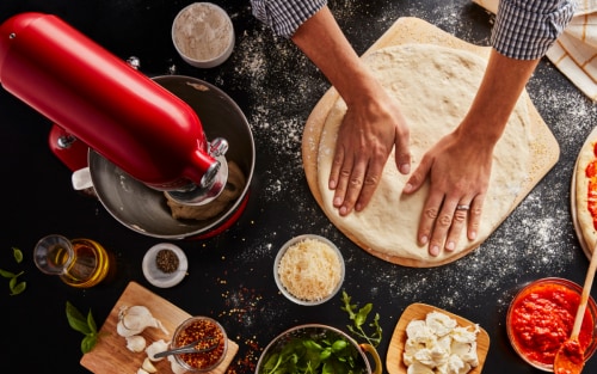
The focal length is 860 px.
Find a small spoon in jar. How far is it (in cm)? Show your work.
Location: (190, 348)
Edges: (154, 356), (219, 342)
Apparent size = √((219 - 154)² + (356 - 342)²) = 66 px
True size ≈ 9.4 cm
Depth = focal length · true size / apparent size = 860 · 9.4 / 66 = 122.5 cm
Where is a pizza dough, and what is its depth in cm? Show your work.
Location: (428, 118)
Edges: (389, 257), (461, 51)
Apparent size = √((461 - 389)² + (257 - 51)²) = 218 px
True size ≈ 32.1 cm
Depth = focal length · true size / apparent size = 860 · 32.1 / 218 = 126.6 cm
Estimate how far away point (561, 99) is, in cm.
130.5
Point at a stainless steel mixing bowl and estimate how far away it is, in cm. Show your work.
Location: (152, 201)
Edges: (124, 225), (238, 106)
Apparent size = √((238 - 124)² + (225 - 106)²) = 165 px
True size ≈ 22.6 cm
Depth = focal length · true size / apparent size = 860 · 22.6 / 165 = 117.8 cm
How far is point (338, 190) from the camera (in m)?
1.264
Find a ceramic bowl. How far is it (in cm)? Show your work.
Location: (305, 269)
Edges: (278, 286), (340, 252)
Apparent size = √((340 - 278)² + (286 - 252)²) = 71 px
True size ≈ 10.2 cm
Depth = focal length · true size / apparent size = 860 · 10.2 / 71 = 123.5 cm
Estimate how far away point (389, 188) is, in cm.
125.7
